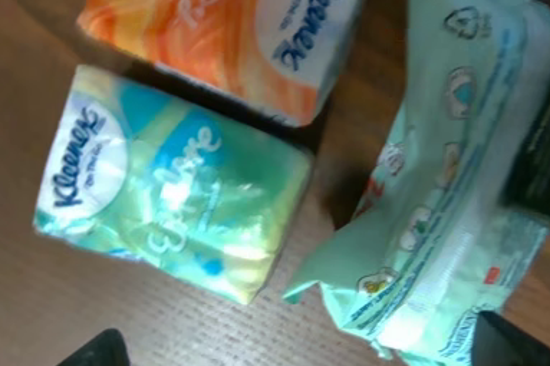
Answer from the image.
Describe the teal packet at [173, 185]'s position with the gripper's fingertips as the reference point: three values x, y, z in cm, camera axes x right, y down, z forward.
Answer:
[-3.2, -3.7, 3.6]
